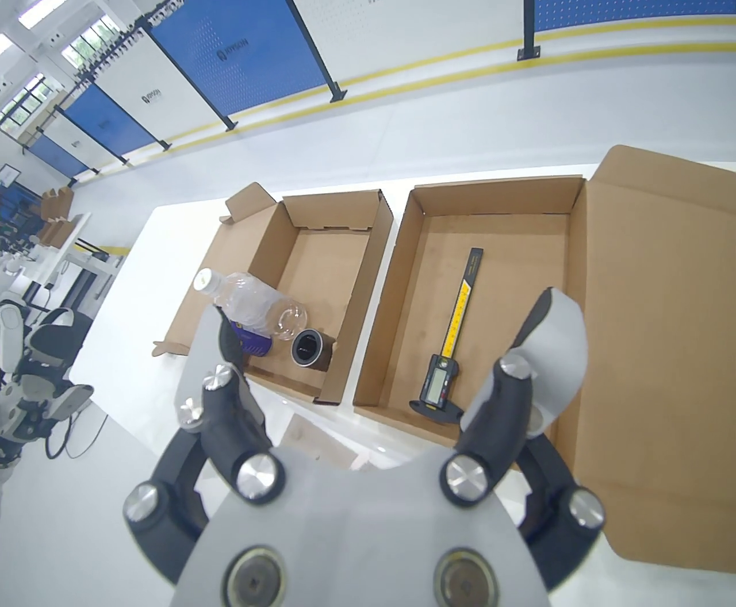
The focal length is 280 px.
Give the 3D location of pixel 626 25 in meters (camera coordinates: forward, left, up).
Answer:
(1.354, -1.482, 1.532)

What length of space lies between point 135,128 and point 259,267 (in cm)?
489.3

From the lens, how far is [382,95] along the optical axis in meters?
2.077

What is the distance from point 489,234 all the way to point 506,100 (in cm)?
170.1

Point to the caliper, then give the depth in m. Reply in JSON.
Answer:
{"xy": [453, 334], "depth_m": 0.353}

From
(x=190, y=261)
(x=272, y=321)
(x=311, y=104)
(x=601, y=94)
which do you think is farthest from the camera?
(x=311, y=104)

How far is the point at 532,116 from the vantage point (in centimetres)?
144.3

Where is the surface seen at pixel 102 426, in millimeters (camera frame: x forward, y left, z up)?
(1735, 1807, -916)

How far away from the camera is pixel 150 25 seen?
85.53 inches

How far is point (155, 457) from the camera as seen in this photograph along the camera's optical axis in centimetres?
144.1

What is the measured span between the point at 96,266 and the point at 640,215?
3144mm

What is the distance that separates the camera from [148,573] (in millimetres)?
1159

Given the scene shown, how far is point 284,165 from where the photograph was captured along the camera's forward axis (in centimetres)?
227.6

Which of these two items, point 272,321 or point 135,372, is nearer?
point 272,321

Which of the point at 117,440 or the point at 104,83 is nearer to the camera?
the point at 117,440

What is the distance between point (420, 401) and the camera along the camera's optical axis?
335 millimetres

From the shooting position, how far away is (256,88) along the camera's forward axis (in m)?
2.552

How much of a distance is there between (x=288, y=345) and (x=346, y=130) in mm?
2134
